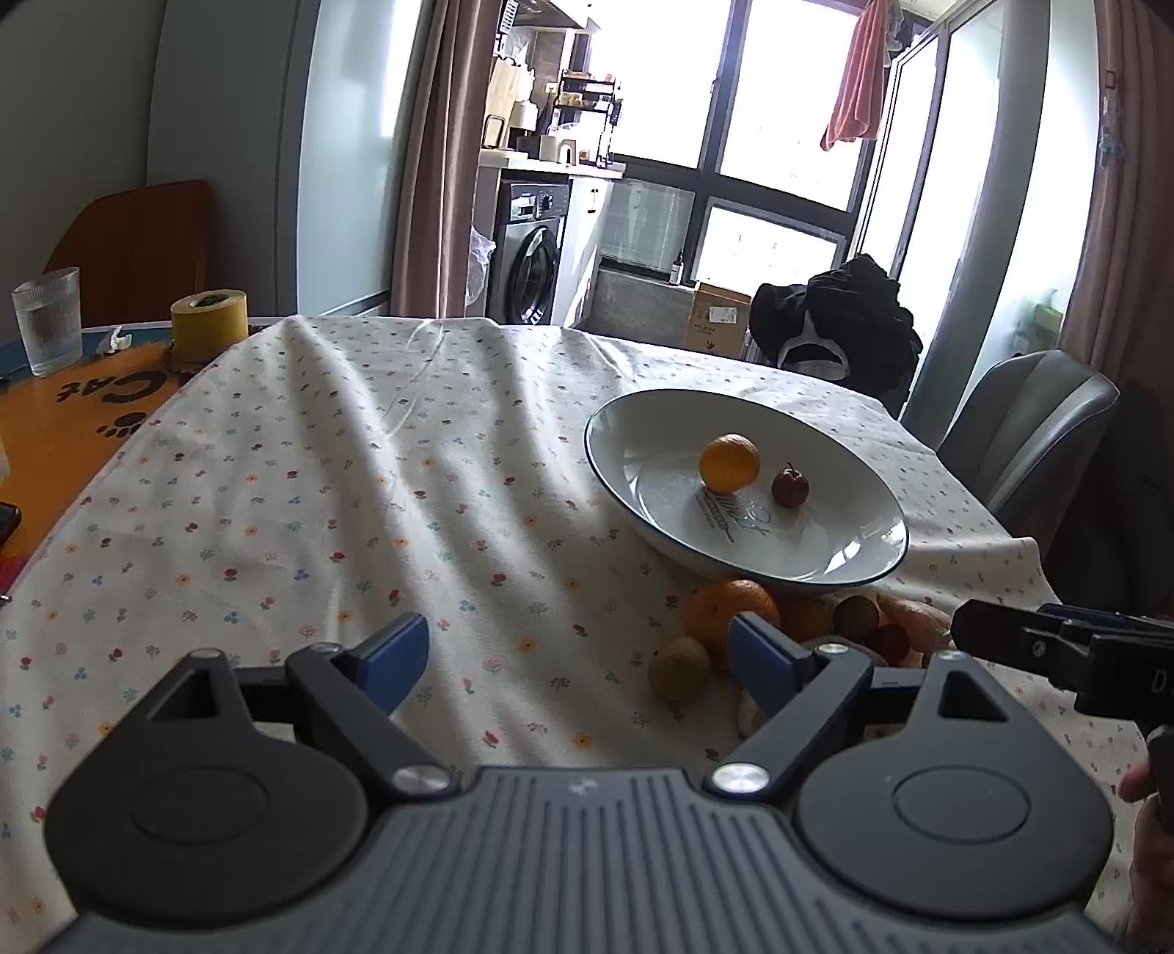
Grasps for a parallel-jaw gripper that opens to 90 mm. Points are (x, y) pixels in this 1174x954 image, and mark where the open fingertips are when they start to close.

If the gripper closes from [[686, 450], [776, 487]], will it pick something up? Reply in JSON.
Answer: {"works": false, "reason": "finger_hits_object"}

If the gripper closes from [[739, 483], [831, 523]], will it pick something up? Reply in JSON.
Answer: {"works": false, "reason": "slips"}

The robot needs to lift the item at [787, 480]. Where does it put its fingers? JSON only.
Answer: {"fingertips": [[743, 474], [832, 512]]}

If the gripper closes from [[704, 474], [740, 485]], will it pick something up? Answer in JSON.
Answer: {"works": false, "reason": "too_narrow"}

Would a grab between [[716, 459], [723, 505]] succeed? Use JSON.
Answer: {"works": true}

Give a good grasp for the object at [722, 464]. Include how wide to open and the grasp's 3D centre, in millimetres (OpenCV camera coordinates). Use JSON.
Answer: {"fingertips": [[674, 467], [770, 492]], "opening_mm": 64, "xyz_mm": [88, -6, 332]}

